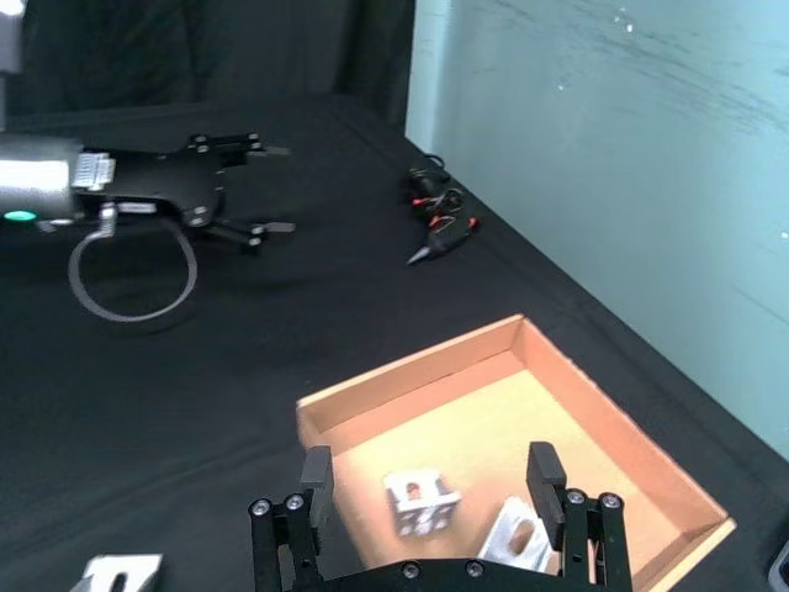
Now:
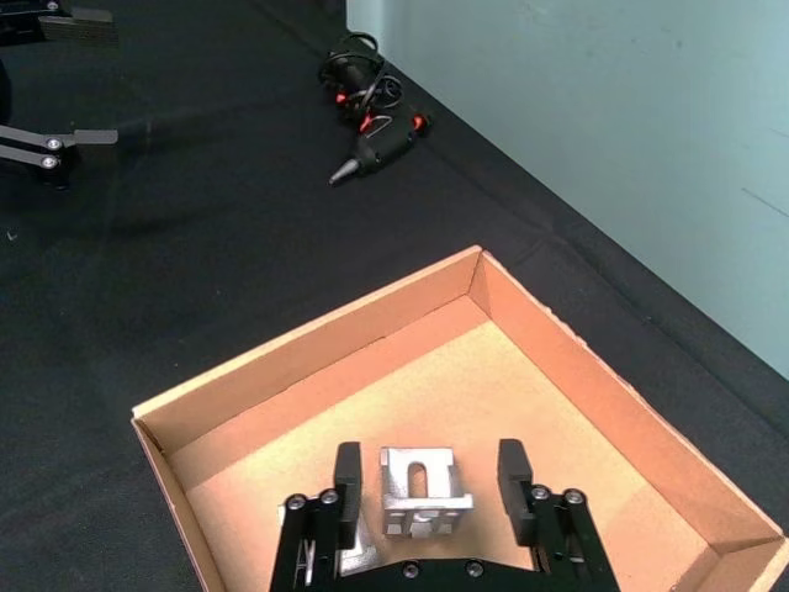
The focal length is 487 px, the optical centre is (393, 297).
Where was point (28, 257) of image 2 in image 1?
[203, 301]
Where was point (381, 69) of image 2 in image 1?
[447, 183]
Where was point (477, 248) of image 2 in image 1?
[519, 316]
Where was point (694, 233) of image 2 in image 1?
[694, 320]
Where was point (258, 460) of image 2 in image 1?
[367, 447]
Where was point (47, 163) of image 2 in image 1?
[253, 242]
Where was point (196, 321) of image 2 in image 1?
[319, 353]
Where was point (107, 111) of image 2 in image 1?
[245, 200]
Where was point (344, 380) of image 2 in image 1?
[423, 401]
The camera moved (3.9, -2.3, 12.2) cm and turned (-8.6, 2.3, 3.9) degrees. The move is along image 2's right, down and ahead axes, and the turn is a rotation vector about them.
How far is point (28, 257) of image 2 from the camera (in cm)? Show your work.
Match in image 1: (203, 301)
Lens distortion: small
Corrected for the turn = (203, 301) rotated by (8.6, -2.3, -3.9) degrees = (177, 241)
Parallax in x = 177 - 28 = 149 px
Pixels from centre = 177 - 393 = -216 px
Depth = (focal length * move right - pixels from centre * move ahead) / parallax = (487 * 3.9 - (-216) * 12.2) / 149 = (1899.3 - (-2635.2)) / 149 = 4534.5 / 149 = 30.4 cm
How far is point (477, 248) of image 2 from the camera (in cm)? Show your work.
Match in image 1: (519, 316)
Lens distortion: small
Corrected for the turn = (519, 316) rotated by (8.6, -2.3, -3.9) degrees = (498, 235)
Parallax in x = 498 - 477 = 21 px
Pixels from centre = 498 - 393 = 105 px
Depth = (focal length * move right - pixels from centre * move ahead) / parallax = (487 * 3.9 - 105 * 12.2) / 21 = (1899.3 - 1281) / 21 = 618.3 / 21 = 29.4 cm
